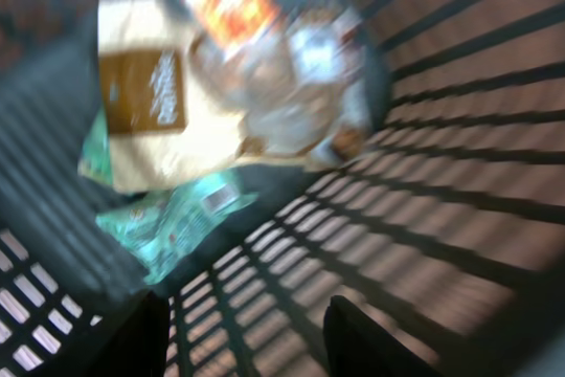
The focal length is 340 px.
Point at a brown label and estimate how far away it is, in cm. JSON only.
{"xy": [140, 72], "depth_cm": 26.0}
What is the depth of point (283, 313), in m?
0.194
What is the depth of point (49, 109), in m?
0.290
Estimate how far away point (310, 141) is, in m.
0.301
